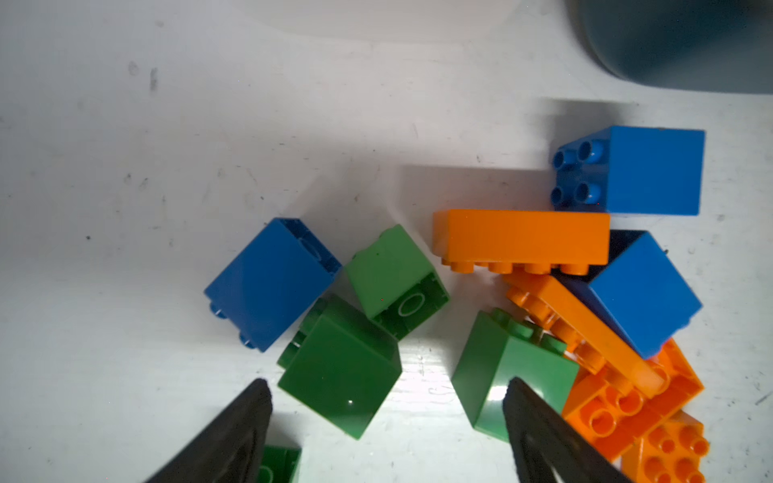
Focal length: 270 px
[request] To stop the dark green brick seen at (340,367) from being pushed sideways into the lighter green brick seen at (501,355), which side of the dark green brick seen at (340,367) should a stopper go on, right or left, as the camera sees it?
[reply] right
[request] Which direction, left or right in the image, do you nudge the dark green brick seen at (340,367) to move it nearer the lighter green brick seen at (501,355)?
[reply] right
